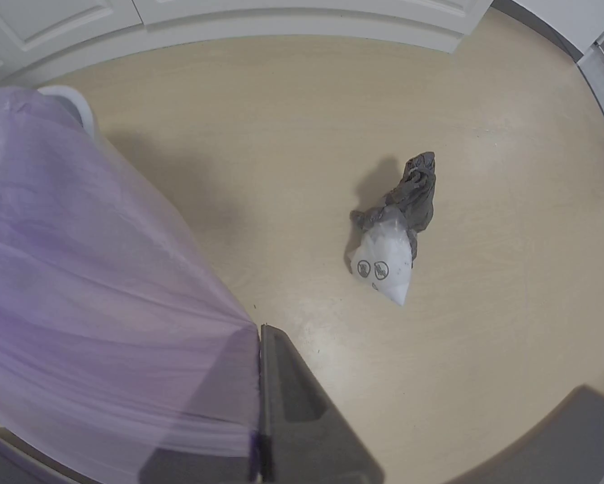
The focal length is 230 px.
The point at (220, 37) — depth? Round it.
About 39 cm.
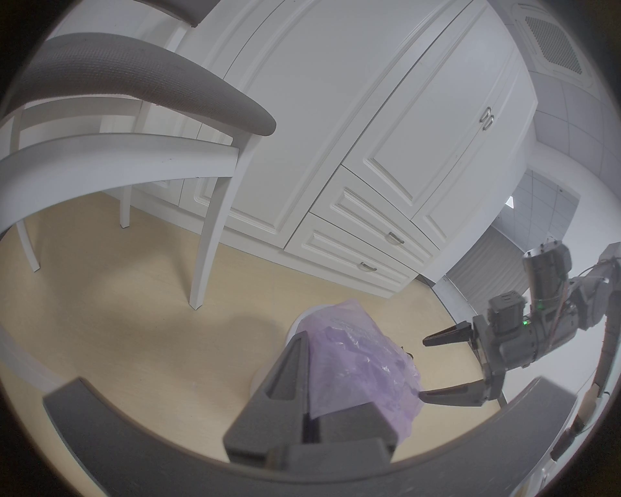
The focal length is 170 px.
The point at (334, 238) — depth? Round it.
About 64 cm.
